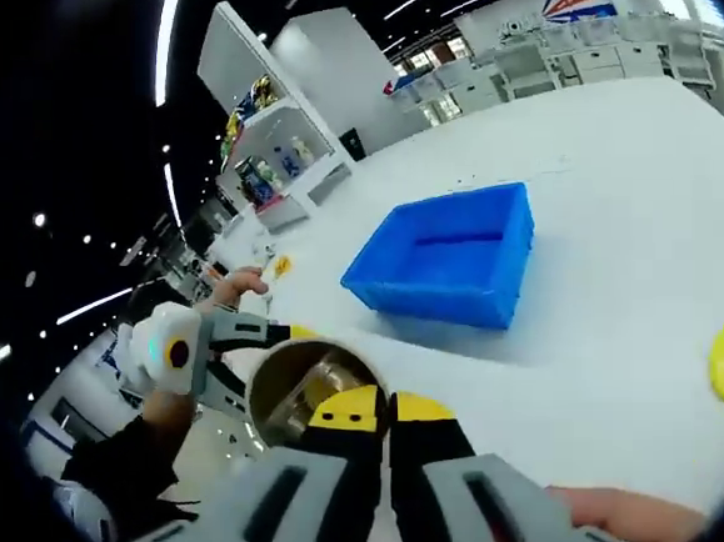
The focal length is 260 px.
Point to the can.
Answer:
[304, 392]

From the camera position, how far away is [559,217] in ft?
0.889

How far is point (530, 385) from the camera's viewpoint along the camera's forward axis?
177 millimetres

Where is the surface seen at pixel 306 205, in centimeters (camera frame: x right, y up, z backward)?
(-24.9, 29.1, -113.7)

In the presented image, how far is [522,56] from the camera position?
1.230m

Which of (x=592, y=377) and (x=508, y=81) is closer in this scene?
(x=592, y=377)

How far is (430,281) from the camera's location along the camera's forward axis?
0.357 meters

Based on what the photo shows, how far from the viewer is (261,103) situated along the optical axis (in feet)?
3.335

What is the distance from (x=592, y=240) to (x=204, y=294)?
680.1cm

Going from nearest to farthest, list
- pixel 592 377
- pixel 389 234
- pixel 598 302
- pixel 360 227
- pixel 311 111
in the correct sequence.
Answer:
1. pixel 592 377
2. pixel 598 302
3. pixel 389 234
4. pixel 360 227
5. pixel 311 111

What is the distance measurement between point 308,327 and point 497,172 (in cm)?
47.5

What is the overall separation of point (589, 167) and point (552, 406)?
0.369 meters

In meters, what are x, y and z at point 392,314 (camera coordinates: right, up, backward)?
(0.041, -0.060, -0.362)

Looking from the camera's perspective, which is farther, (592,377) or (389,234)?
(389,234)

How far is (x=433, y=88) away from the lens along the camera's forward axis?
204.3 cm

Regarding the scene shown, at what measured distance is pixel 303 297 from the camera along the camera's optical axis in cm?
59.5

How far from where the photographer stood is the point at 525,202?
252mm

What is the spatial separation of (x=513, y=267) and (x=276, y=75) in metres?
1.342
